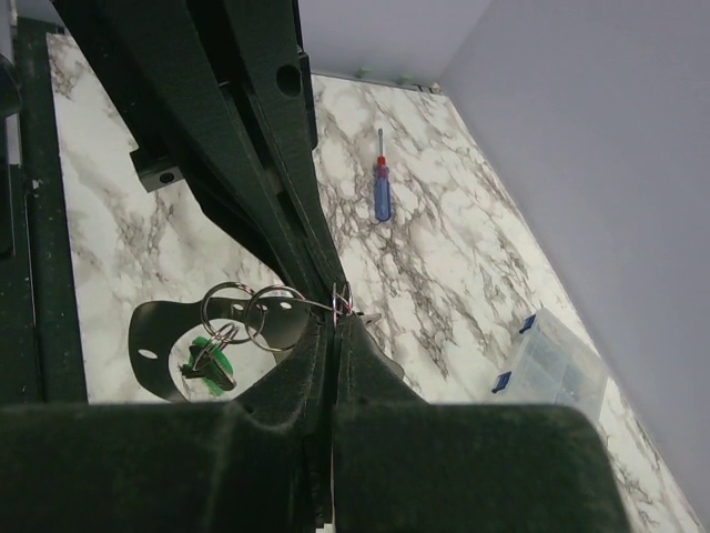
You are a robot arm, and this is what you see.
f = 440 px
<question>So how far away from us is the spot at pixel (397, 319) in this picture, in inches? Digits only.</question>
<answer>21.8</answer>
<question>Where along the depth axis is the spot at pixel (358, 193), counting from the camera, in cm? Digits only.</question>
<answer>64.1</answer>
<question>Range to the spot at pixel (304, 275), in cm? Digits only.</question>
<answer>14.9</answer>
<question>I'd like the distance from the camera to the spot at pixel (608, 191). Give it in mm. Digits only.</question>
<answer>681</answer>
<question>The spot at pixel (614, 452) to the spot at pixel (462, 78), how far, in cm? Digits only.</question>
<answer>73.0</answer>
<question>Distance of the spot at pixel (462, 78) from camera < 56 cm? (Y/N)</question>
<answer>N</answer>
